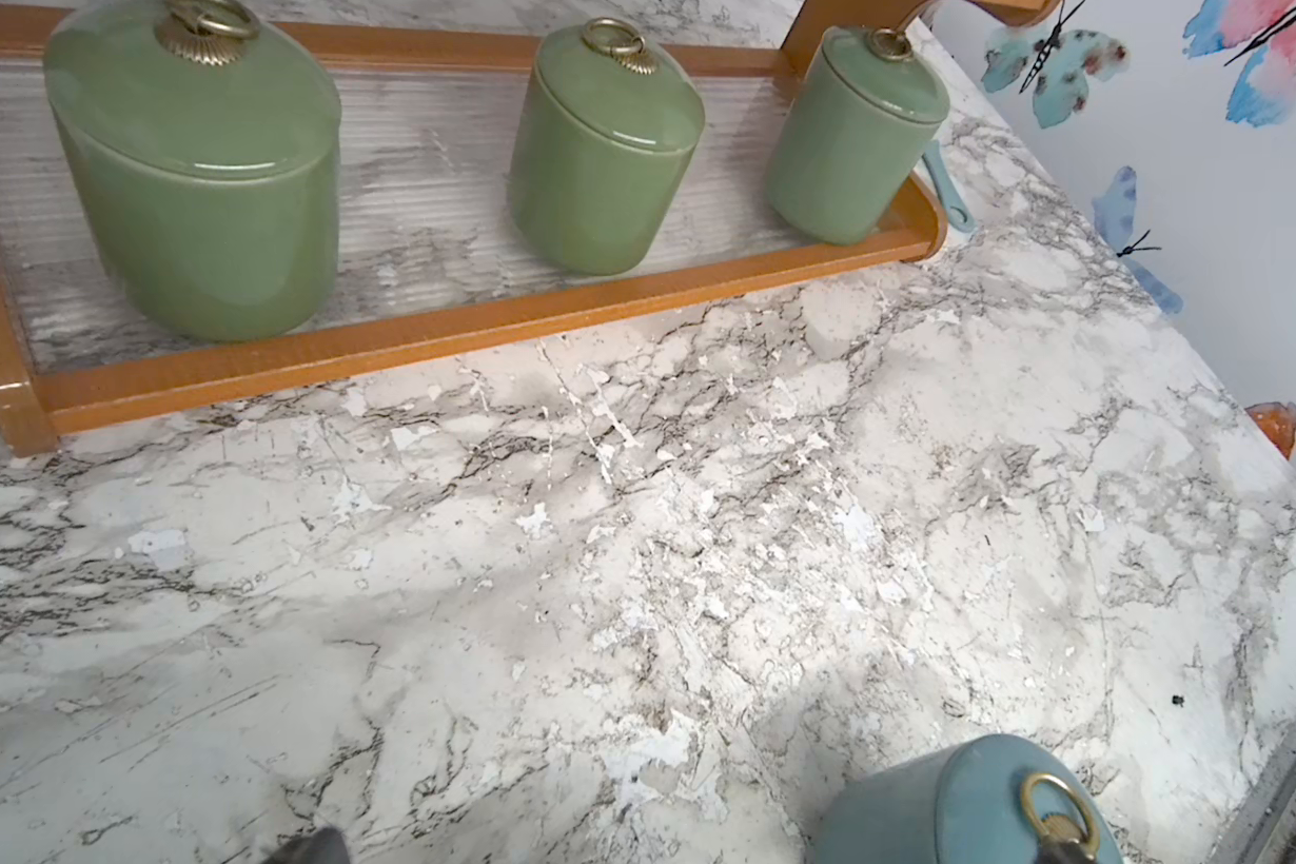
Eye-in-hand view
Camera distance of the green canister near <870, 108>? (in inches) Approximately 14.5 in.
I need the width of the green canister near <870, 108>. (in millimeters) 73 mm or so.
